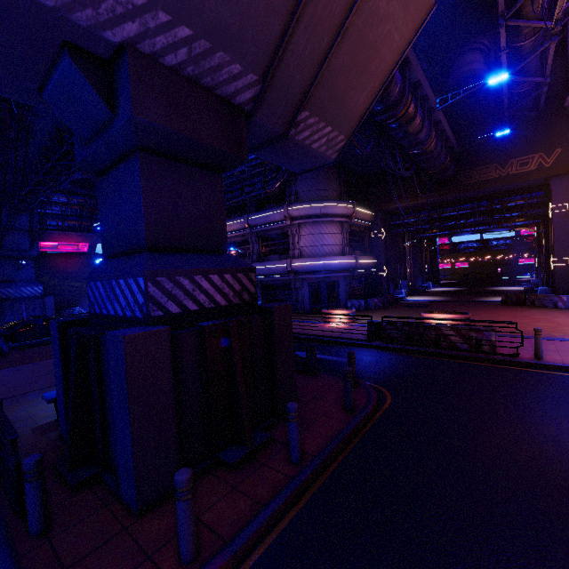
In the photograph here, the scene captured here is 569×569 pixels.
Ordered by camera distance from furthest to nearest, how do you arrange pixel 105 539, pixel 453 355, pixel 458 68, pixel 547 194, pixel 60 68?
pixel 547 194
pixel 458 68
pixel 453 355
pixel 60 68
pixel 105 539

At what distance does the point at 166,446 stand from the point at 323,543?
2668mm

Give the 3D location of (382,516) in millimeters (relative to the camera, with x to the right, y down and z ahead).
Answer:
(1438, 3403, 4164)

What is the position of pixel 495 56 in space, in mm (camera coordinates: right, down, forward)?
(16595, -17922, 22359)

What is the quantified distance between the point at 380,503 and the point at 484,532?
133 centimetres

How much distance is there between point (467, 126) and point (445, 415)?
25.8m

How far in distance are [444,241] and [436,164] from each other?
41.7m

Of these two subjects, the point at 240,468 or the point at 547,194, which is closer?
the point at 240,468

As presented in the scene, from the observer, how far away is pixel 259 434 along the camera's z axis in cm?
594

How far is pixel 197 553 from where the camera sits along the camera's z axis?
11.6ft

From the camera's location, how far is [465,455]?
5.38 m

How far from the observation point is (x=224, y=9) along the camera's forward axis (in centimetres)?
523

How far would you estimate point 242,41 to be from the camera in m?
5.78

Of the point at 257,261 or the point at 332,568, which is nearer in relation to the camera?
the point at 332,568

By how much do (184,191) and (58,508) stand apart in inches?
230

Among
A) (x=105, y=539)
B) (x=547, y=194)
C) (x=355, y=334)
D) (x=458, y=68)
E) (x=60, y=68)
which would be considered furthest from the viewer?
(x=547, y=194)

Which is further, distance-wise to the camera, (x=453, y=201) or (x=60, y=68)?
(x=453, y=201)

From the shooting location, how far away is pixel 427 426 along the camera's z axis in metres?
6.44

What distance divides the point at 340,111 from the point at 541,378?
10.2 meters

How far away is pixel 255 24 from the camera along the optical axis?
5711 millimetres

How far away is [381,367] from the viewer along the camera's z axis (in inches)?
410

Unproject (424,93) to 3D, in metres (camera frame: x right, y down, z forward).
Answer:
(7.25, -9.87, 14.73)

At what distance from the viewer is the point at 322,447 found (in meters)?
5.58
